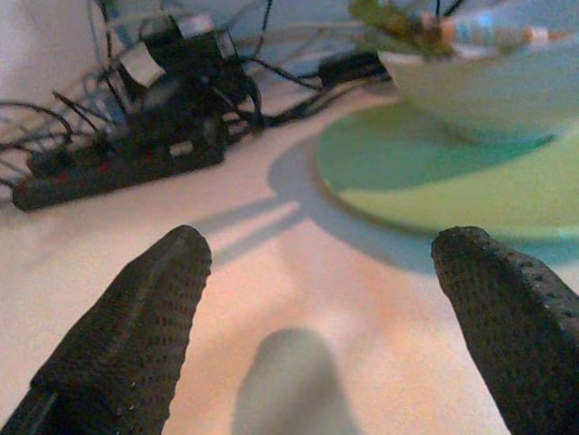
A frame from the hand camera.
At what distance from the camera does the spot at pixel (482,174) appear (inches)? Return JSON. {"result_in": 8.3}
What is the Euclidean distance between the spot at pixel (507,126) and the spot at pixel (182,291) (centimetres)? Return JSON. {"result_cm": 19.7}
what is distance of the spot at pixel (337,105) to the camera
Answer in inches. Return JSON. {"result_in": 15.9}
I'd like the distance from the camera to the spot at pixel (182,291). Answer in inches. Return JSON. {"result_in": 3.2}
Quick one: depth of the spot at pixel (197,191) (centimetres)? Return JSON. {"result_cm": 32.0}
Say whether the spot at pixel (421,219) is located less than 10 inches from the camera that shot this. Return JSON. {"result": true}
